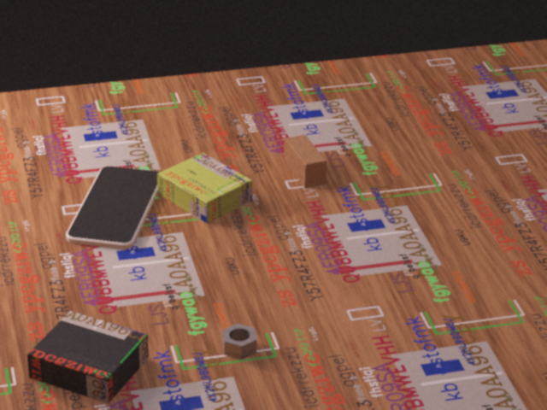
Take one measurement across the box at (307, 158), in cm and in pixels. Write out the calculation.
Real size ≈ 3.9 cm
Opposite edges: (292, 170), (318, 151)
Size in the image = √((318 - 292)² + (170 - 151)²) = 32 px
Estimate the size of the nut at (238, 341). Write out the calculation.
Real size ≈ 3.3 cm
Opposite edges: (222, 341), (256, 341)
Size in the image = 256 - 222 = 34 px
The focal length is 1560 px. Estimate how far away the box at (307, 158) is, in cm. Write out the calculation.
Distance from the camera = focal length × real size / size in the image = 1560 × 3.9 / 32 = 190.1 cm
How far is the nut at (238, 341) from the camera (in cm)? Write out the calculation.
Distance from the camera = focal length × real size / size in the image = 1560 × 3.3 / 34 = 151.4 cm
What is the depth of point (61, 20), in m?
3.921
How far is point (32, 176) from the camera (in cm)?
180.7
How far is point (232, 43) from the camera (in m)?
3.824
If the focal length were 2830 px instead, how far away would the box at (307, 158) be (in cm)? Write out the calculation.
Distance from the camera = focal length × real size / size in the image = 2830 × 3.9 / 32 = 344.9 cm
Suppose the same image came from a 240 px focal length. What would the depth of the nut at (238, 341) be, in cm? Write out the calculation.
Distance from the camera = focal length × real size / size in the image = 240 × 3.3 / 34 = 23.3 cm
